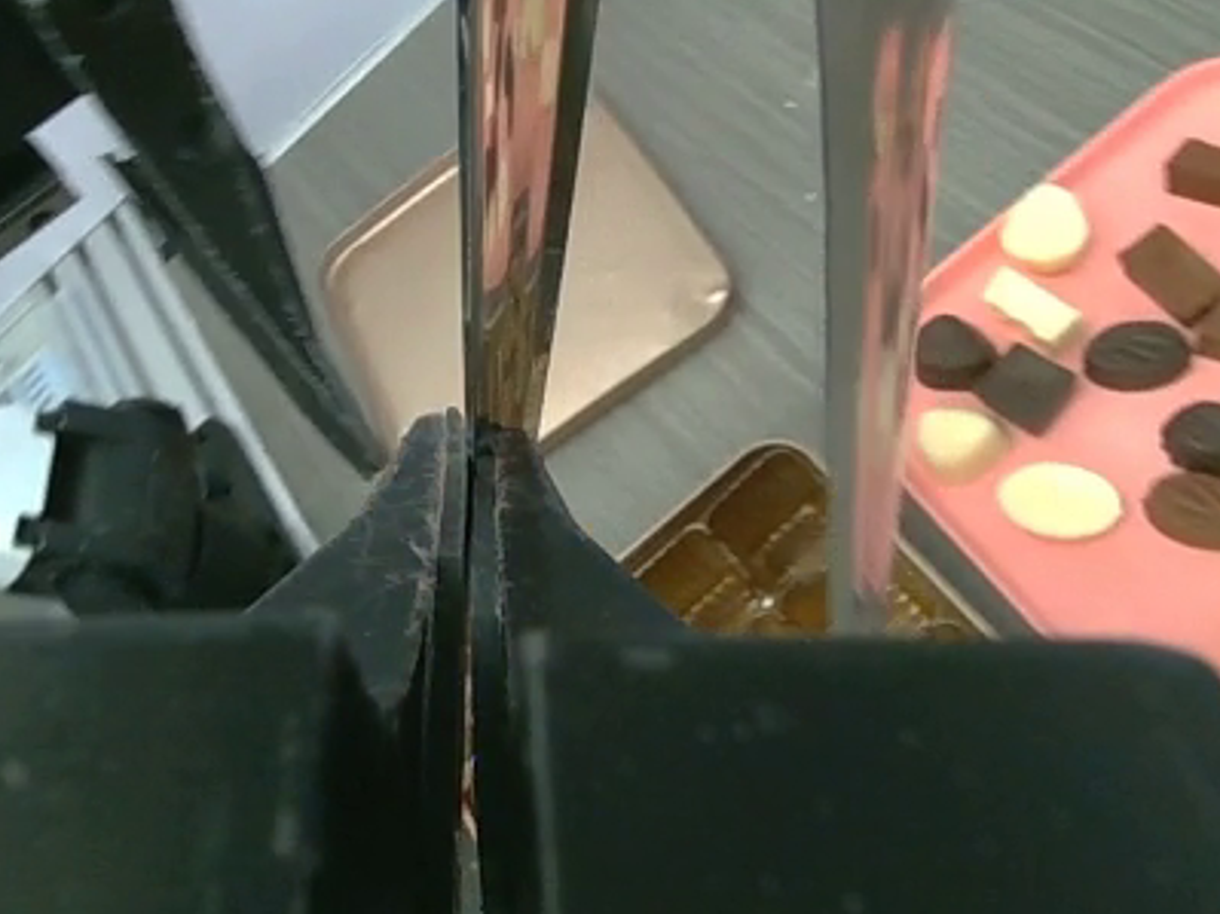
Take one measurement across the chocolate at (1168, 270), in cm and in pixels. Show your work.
Actual size ≈ 3.5 cm
Opposite edges: (1138, 241), (1208, 310)
Apparent size = √((1208 − 1138)² + (310 − 241)²) = 98 px
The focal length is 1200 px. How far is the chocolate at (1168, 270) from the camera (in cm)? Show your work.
Depth = focal length × actual size ÷ apparent size = 1200 × 3.5 ÷ 98 = 42.9 cm
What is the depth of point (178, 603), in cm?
51.2
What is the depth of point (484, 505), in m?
0.110
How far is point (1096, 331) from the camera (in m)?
0.453
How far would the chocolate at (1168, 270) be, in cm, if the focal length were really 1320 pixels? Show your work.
Depth = focal length × actual size ÷ apparent size = 1320 × 3.5 ÷ 98 = 47.1 cm
